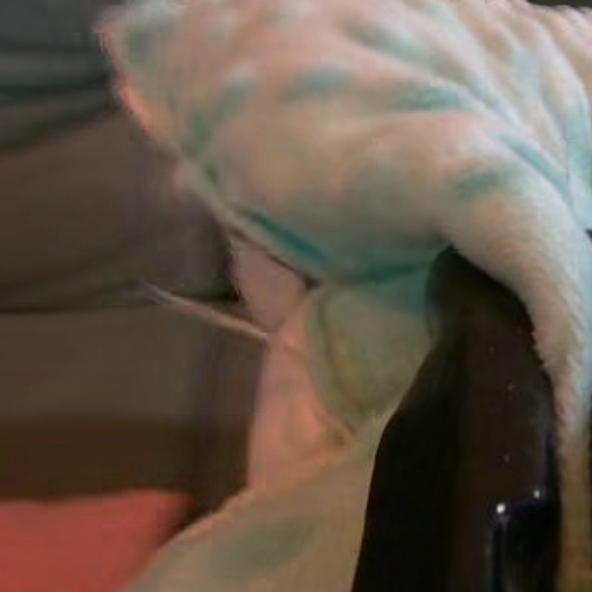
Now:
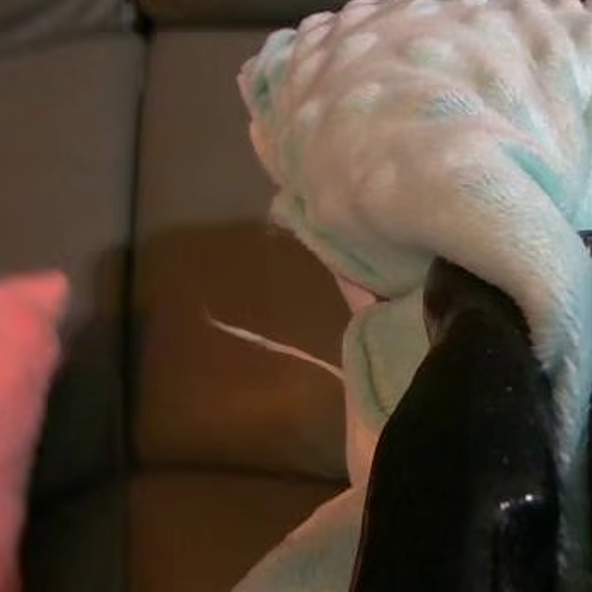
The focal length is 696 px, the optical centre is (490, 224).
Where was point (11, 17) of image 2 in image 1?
[122, 275]
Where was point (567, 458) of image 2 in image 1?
moved
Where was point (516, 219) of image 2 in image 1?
moved
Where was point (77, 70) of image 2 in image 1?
[157, 319]
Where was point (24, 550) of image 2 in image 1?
out of view
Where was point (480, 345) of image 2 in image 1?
on the gripper
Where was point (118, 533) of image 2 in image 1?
out of view
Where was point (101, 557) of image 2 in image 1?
out of view
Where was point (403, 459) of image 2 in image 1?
on the gripper
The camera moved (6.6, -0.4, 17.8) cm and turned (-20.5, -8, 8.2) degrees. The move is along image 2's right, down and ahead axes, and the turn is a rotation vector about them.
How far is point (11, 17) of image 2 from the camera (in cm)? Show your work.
Match in image 1: (122, 275)
Lens distortion: too large to triangulate
Depth by eye ~ 43.2 cm
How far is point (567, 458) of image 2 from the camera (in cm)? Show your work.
Match in image 1: it moved, so can't triangulate
Depth by eye ~ 6.4 cm
